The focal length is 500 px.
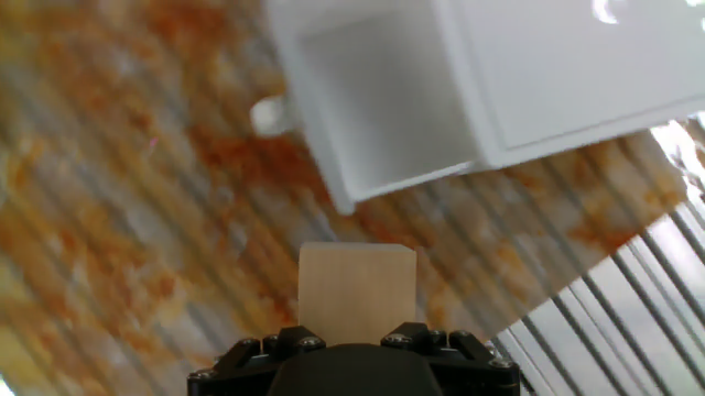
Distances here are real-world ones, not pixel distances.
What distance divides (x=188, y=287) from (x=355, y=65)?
28.9cm

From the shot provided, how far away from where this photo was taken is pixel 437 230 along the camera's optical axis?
537 mm

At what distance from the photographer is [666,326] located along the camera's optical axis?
21.67 inches

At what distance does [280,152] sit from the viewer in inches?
20.82

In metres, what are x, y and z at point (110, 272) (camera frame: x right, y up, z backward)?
(-0.257, -0.070, -0.523)

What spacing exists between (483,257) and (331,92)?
0.25 metres

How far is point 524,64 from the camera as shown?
1.105 ft

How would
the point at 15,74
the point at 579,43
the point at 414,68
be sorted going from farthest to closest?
the point at 15,74 > the point at 414,68 > the point at 579,43

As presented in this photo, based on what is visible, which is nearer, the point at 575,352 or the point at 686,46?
the point at 686,46

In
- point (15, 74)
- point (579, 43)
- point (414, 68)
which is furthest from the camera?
point (15, 74)

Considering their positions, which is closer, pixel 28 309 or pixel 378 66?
pixel 378 66

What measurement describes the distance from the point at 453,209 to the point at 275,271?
202 mm

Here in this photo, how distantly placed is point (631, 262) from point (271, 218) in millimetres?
396

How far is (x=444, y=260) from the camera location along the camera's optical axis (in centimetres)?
53.8

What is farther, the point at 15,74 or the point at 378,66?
the point at 15,74

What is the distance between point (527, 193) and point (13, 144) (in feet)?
1.78

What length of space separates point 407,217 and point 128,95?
1.048 ft

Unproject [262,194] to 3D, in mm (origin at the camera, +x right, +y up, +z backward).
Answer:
(-100, 12, -529)

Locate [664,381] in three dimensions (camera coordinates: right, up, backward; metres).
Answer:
(0.342, -0.196, -0.552)

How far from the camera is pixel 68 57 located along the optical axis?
51.8 centimetres

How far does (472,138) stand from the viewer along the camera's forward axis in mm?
350

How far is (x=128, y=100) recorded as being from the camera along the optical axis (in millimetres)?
521

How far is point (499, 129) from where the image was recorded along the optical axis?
33.7 centimetres
